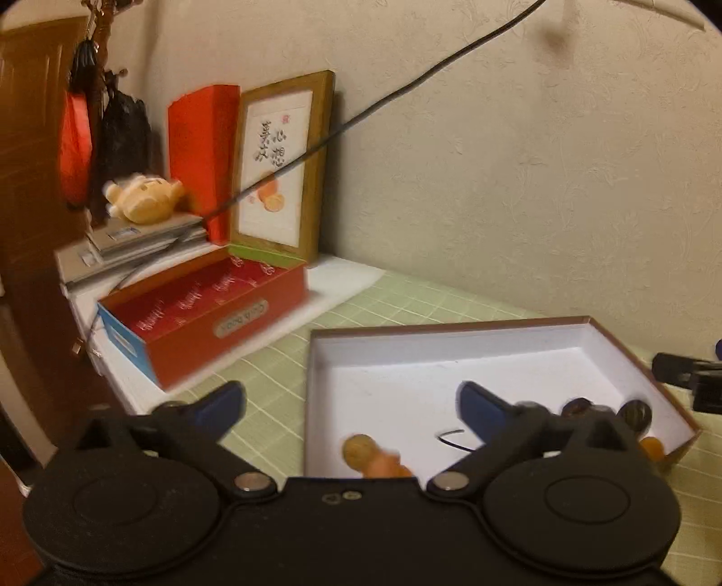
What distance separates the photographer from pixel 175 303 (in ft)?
1.485

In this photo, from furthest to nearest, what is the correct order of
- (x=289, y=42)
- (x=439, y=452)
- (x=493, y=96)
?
1. (x=289, y=42)
2. (x=493, y=96)
3. (x=439, y=452)

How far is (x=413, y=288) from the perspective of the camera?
49.7 cm

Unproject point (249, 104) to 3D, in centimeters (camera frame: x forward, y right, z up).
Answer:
(59.0, -21.9, 42.7)

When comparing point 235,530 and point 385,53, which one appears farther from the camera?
point 385,53

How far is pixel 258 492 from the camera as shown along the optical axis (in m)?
0.057

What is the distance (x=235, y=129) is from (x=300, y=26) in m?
0.268

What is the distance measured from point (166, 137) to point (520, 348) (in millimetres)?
1186

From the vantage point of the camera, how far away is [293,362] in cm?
34.5

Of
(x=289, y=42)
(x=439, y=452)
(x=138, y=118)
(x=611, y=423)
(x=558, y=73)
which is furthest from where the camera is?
(x=138, y=118)

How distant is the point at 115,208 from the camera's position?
644mm

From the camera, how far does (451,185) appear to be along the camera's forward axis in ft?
1.531

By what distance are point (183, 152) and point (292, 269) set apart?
53.2cm

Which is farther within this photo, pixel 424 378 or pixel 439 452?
pixel 424 378

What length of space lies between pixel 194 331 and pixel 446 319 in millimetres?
301

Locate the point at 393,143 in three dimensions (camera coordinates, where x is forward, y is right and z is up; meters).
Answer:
(0.493, 0.063, 0.265)

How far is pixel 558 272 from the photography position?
0.414m

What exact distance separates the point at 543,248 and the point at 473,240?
0.109 meters

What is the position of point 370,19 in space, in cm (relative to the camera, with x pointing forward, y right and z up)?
(41.1, 2.8, 48.7)

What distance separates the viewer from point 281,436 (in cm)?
25.5

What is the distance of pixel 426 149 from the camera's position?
0.467 metres

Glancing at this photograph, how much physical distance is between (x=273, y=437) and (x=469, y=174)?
424 millimetres

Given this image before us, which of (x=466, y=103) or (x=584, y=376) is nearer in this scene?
(x=584, y=376)
